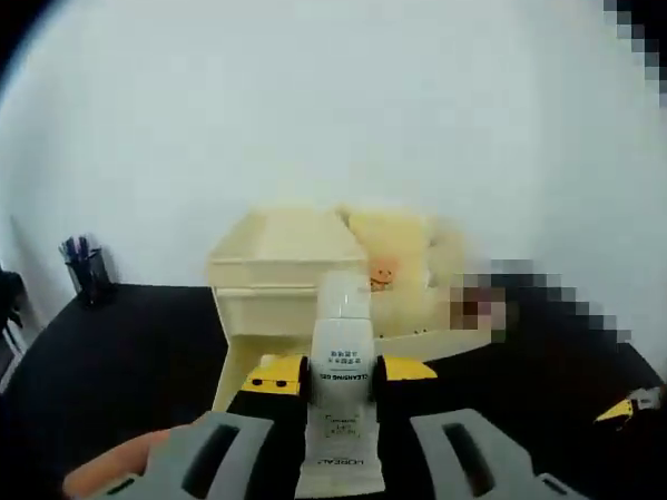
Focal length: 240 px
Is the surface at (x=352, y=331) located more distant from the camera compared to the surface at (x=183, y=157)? No.
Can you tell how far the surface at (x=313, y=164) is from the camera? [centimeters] 35.5
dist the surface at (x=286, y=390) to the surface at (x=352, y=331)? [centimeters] 4.1
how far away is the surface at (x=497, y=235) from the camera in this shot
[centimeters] 47.9
